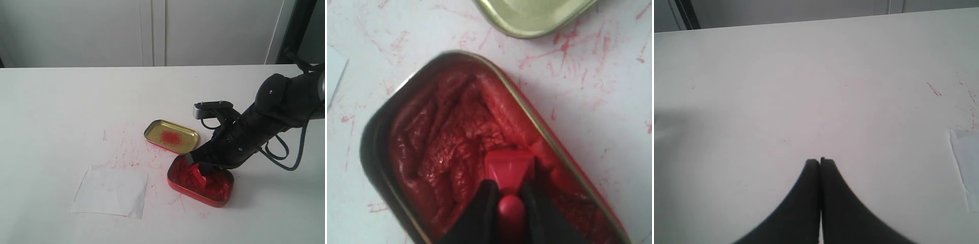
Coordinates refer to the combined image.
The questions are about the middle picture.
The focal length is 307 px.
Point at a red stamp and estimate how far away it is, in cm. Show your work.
Position in the image: (508, 167)
Edge pixels: (485, 171), (534, 171)
Apparent span = 534 - 485 = 49 px
Real span ≈ 1.8 cm
Depth = focal length * real span / apparent span = 307 * 1.8 / 49 = 11.3 cm
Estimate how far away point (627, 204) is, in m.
0.141
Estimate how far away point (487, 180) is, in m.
0.116
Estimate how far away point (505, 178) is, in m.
0.108
